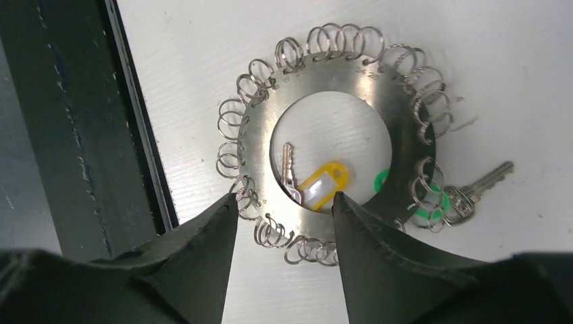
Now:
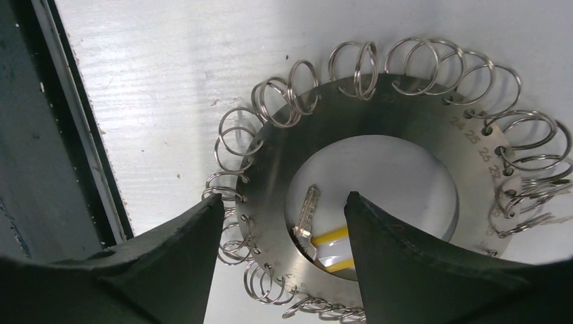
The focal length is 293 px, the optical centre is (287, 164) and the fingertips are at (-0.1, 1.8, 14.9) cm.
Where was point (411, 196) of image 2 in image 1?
[354, 132]
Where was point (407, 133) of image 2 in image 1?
[332, 86]
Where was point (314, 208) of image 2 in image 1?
[291, 160]
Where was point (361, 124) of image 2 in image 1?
[303, 88]
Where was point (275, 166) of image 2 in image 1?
[258, 132]
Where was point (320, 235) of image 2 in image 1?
[301, 182]
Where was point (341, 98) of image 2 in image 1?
[286, 75]
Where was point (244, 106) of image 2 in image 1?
[232, 97]
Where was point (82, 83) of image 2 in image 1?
[145, 109]
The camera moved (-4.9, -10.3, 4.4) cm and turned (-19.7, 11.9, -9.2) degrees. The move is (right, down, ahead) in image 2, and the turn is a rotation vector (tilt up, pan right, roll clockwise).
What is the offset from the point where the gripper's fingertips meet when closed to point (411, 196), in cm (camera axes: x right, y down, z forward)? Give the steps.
Match in image 1: (354, 132)
Lens distortion: small
With the camera's turn undone = (354, 132) rotated by (19.7, -11.9, 9.2) degrees = (308, 32)
Parallax in y = 32 - 196 = -164 px
Pixels from centre = 32 - 164 = -132 px
Depth = (focal length * move down - pixels from centre * move ahead) / parallax = (293 * (-10.3) - (-132) * 4.4) / (-164) = (-3017.9 - (-580.8)) / (-164) = -2437.1 / (-164) = 14.9 cm
Right of the camera = (x - centre x) * depth / focal length = (411 - 287) * 14.9 / 293 = 6.3 cm
Down from the camera = (y - centre y) * depth / focal length = (196 - 164) * 14.9 / 293 = 1.6 cm
From the fingertips = (right, down, depth) - fingertips = (6.3, 1.6, 14.9) - (-0.1, 1.8, 14.9) = (6.4, -0.2, 0.0) cm
Between the fingers? no
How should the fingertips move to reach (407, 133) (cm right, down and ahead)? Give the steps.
Match in image 1: (332, 86)
Lens distortion: small
With the camera's turn undone = (332, 86) rotated by (19.7, -11.9, 9.2) degrees = (295, -31)
Parallax in y = -31 - 133 = -164 px
Pixels from centre = -31 - 164 = -195 px
Depth = (focal length * move down - pixels from centre * move ahead) / parallax = (293 * (-10.3) - (-195) * 4.4) / (-164) = (-3017.9 - (-858)) / (-164) = -2159.9 / (-164) = 13.2 cm
Right of the camera = (x - centre x) * depth / focal length = (407 - 287) * 13.2 / 293 = 5.4 cm
Down from the camera = (y - centre y) * depth / focal length = (133 - 164) * 13.2 / 293 = -1.4 cm
From the fingertips = (right, down, depth) - fingertips = (5.4, -1.4, 13.2) - (-0.1, 1.8, 14.9) = (5.5, -3.2, -1.7) cm
Between the fingers? no
